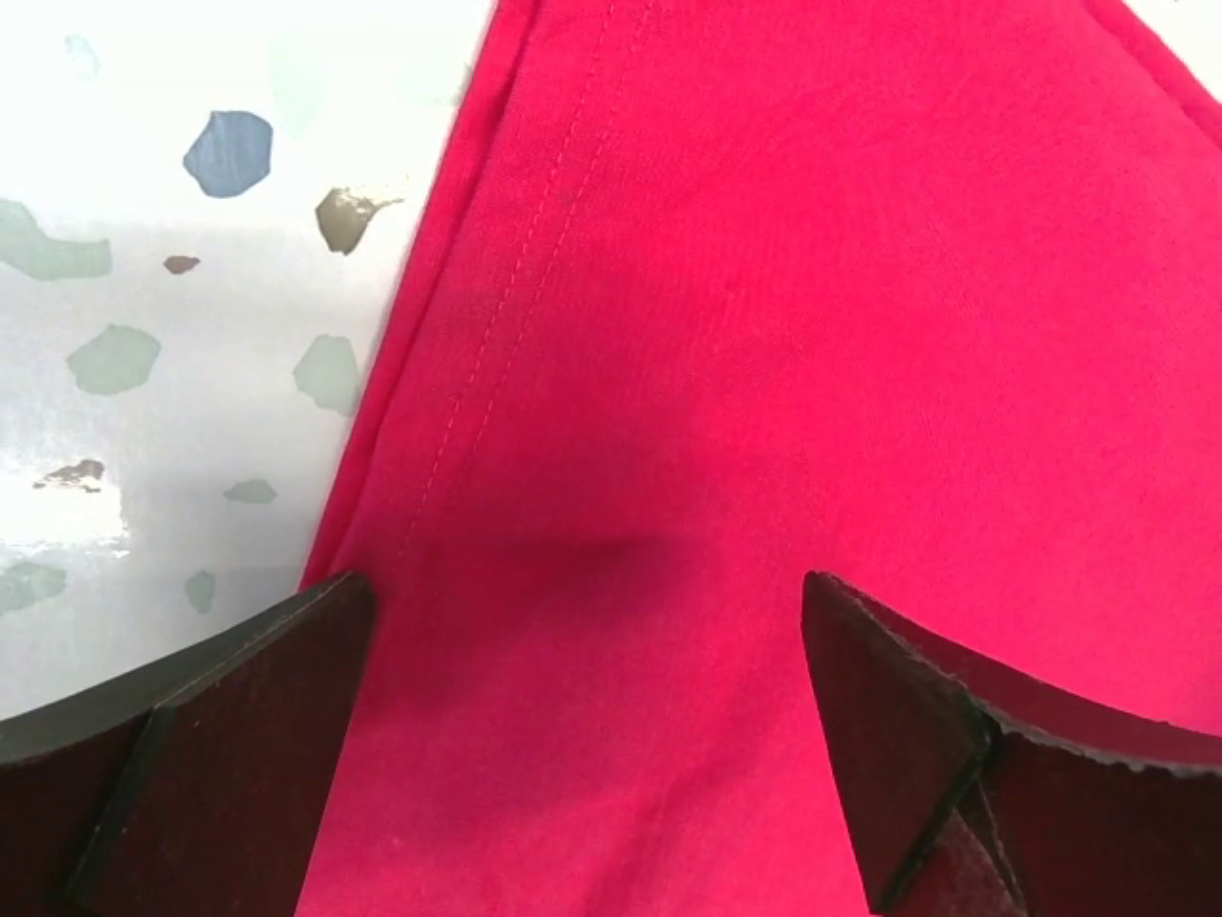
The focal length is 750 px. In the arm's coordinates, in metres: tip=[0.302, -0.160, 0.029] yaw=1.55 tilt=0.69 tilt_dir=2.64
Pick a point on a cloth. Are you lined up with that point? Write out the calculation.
Cloth: pixel (791, 287)
Going straight down, the gripper lands at: (556, 558)
Error right in the image ≈ 0.057 m
Error up in the image ≈ 0.058 m
Image right, in the arm's axes = (cos(yaw), sin(yaw)) = (cos(1.55), sin(1.55)) = (0.021, 1.000)
Image up, in the arm's axes = (-sin(yaw), cos(yaw)) = (-1.000, 0.021)
Move = error right × image right + error up × image up = 0.057 × (0.021, 1.000) + 0.058 × (-1.000, 0.021) = (-0.057, 0.058) m
Goal = tip + move = (0.302, -0.160) + (-0.057, 0.058) = (0.245, -0.102) m
Distance to move = √((-0.057)² + 0.058²) = 0.081 m
Lined up (within 0.02 m)? 0.081 ≥ 0.02, so no
